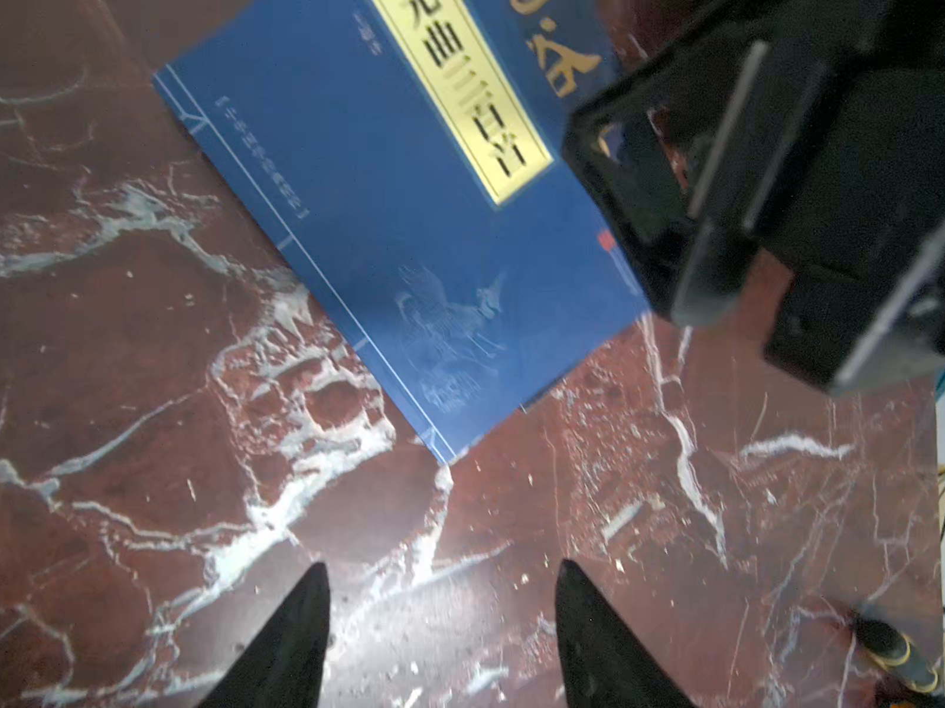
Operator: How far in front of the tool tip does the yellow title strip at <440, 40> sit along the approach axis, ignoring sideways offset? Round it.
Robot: 13cm along the approach axis.
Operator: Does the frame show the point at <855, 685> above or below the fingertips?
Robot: In the frame, the point at <855, 685> is below the fingertips.
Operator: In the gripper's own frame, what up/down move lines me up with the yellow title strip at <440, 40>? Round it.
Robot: Move 12cm up.
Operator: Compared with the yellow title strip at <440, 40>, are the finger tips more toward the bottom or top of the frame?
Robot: The finger tips are closer to the bottom edge than the yellow title strip at <440, 40>.
